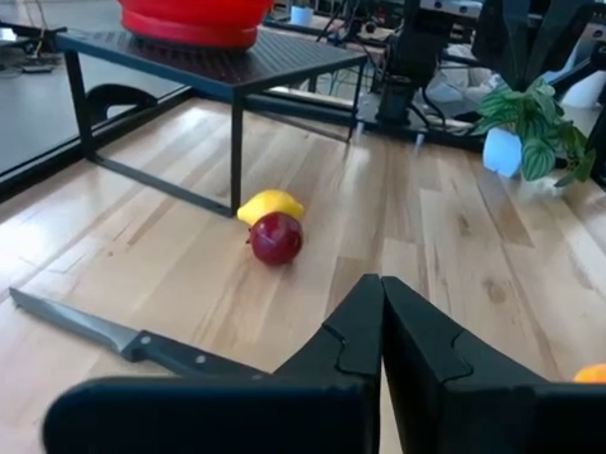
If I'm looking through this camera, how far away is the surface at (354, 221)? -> ~466 mm
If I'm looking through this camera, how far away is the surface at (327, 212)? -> ~476 mm
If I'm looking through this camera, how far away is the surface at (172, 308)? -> ~318 mm
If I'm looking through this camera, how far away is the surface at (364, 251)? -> ~413 mm
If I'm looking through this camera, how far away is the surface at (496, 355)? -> ~62 mm
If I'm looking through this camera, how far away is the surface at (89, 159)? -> ~515 mm
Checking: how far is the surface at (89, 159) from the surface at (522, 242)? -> ~529 mm
